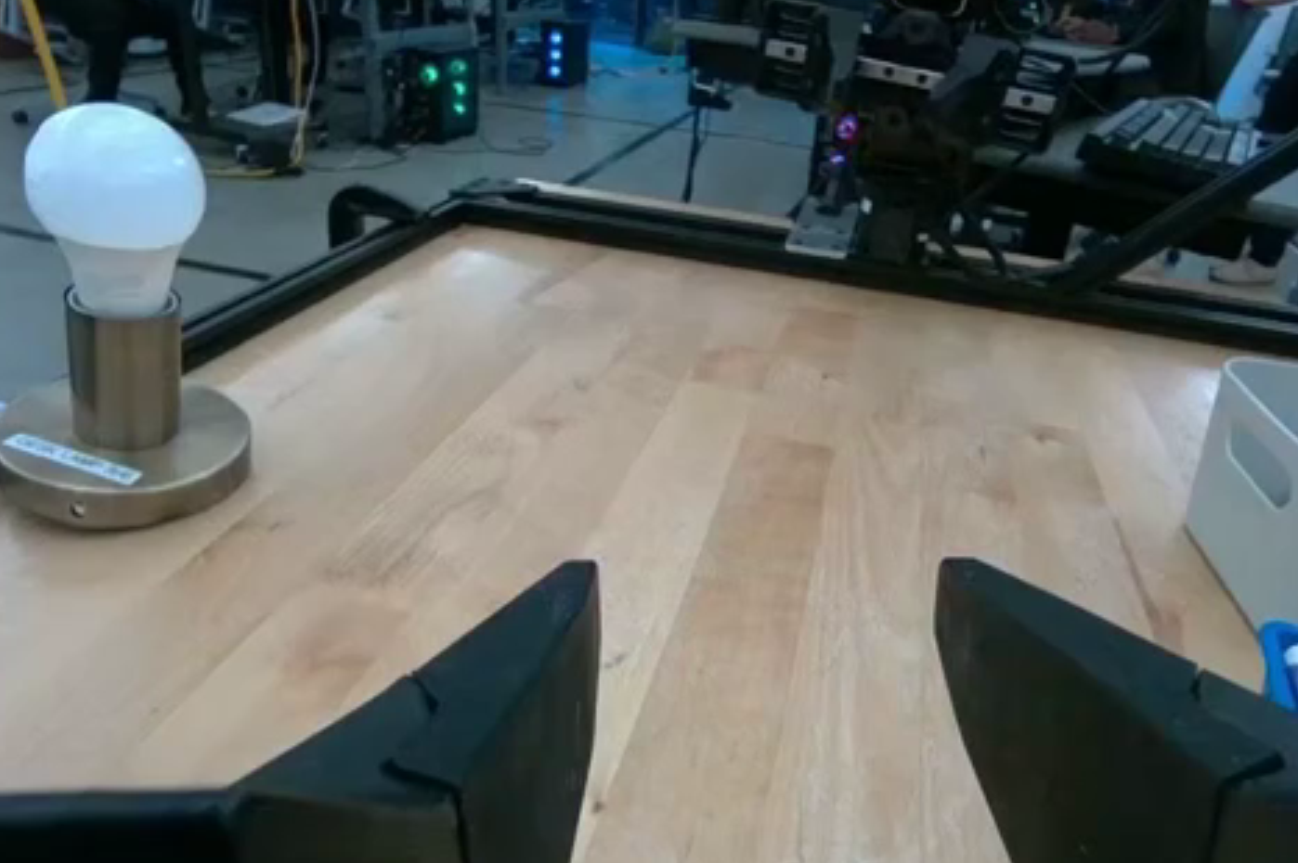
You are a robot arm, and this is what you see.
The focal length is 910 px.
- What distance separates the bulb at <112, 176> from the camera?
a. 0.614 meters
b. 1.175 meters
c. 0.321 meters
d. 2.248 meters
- c. 0.321 meters
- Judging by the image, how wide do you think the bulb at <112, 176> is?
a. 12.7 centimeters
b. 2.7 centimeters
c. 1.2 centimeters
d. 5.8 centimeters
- d. 5.8 centimeters
